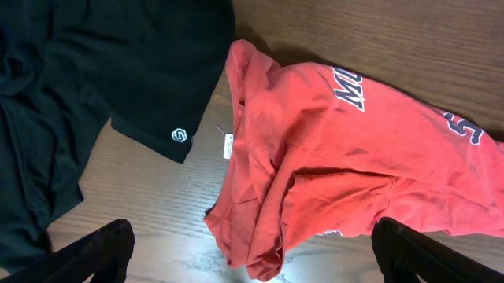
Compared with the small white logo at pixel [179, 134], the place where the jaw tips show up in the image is lower.
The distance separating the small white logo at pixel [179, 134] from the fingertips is 24.6 cm.
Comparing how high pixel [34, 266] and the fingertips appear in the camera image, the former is lower.
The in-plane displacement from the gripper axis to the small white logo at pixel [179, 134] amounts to 9.3 cm left and 6.0 cm down.
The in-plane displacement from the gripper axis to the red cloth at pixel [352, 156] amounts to 12.0 cm right and 8.0 cm down.
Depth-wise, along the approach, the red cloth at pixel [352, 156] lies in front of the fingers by 20.1 cm.
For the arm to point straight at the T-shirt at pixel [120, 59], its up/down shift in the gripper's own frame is 2.7 cm up.
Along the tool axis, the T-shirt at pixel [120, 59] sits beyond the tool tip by 24.3 cm.
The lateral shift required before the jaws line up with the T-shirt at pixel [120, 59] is 15.9 cm left.
